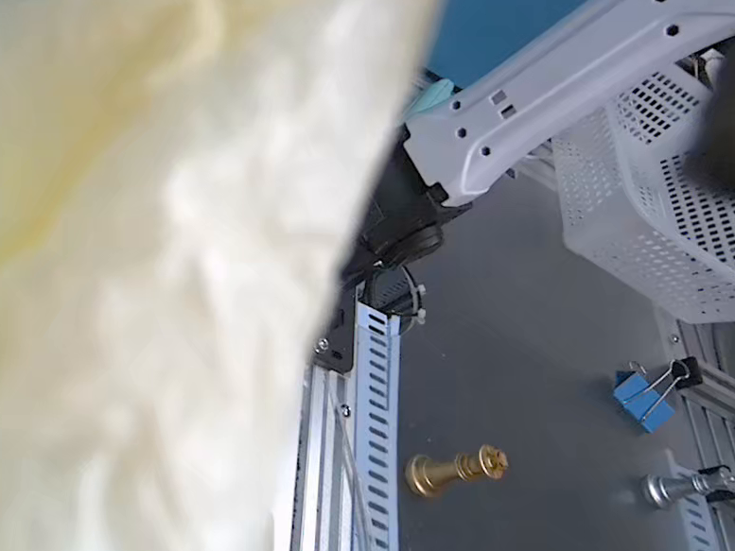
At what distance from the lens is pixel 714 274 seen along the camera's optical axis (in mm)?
893

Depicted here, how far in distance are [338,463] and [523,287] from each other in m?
0.346

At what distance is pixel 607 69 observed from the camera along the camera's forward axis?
1.381 feet

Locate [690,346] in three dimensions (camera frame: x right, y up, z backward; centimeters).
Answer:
(36.0, -7.1, -97.5)

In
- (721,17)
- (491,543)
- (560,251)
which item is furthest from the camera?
(560,251)

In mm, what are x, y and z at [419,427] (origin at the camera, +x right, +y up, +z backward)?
(34, -119, -612)

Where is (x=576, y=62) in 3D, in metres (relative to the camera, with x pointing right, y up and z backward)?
(0.113, 0.119, -0.427)

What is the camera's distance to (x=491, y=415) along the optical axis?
677 millimetres

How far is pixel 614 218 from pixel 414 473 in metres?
0.422

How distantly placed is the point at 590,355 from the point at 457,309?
0.594ft

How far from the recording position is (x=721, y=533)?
82.7 cm

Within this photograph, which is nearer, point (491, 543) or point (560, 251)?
point (491, 543)

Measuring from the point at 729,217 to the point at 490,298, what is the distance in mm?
438

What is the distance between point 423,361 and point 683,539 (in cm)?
31.2

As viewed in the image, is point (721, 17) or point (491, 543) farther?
point (491, 543)

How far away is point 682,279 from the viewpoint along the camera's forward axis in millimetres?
912

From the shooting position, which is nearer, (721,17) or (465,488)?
(721,17)

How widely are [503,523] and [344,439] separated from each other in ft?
0.533

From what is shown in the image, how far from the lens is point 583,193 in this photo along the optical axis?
900mm

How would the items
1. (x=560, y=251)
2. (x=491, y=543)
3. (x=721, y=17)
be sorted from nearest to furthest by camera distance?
(x=721, y=17) < (x=491, y=543) < (x=560, y=251)

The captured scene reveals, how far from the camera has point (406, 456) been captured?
58.8 cm

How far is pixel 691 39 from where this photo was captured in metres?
0.395

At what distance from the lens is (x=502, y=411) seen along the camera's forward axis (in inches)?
27.19
